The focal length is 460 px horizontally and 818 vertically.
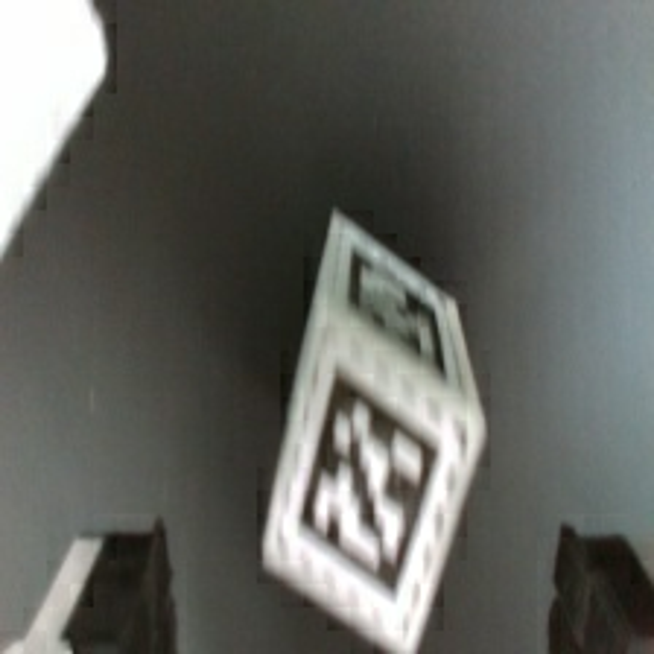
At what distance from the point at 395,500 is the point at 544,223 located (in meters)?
0.049

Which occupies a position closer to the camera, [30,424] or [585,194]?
[585,194]

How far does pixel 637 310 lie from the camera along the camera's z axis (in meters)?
0.102

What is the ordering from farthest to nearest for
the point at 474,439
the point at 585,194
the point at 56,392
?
the point at 56,392 > the point at 585,194 > the point at 474,439

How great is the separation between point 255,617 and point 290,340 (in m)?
0.049

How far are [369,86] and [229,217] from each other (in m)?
0.036

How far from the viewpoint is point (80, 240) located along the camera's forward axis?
0.111 metres

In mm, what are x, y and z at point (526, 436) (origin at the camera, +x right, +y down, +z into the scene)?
(47, 15, 111)

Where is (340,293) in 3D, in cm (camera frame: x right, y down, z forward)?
(0.2, -0.3, 8.2)

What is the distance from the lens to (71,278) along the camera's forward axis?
0.113 meters

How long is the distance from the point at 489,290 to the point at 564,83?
2.8 centimetres

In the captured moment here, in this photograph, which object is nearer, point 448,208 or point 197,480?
point 448,208

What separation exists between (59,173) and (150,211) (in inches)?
0.85

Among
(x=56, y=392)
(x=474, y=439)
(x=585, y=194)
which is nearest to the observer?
(x=474, y=439)

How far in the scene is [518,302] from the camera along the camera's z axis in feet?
0.342

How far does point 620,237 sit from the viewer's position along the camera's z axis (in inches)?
3.92

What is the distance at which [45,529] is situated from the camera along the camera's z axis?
0.424ft

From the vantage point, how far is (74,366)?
11.8 centimetres

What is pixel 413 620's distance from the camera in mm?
87

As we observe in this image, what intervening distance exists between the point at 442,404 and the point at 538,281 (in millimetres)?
39

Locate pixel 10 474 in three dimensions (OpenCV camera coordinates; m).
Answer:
(-0.088, 0.023, 0.126)

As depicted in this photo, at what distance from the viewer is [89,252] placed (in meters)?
0.111

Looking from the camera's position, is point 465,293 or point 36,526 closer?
point 465,293
